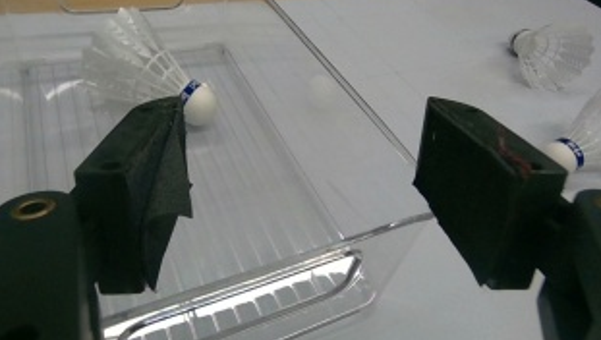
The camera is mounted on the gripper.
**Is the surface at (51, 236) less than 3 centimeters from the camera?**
No

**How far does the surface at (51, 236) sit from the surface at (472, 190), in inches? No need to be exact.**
3 inches

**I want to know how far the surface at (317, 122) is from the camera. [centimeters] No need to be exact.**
24 centimeters

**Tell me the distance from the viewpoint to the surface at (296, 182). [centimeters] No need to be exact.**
26 centimeters

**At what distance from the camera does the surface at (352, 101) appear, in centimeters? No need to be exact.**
20 centimeters

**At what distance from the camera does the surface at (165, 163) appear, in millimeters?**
91 millimeters

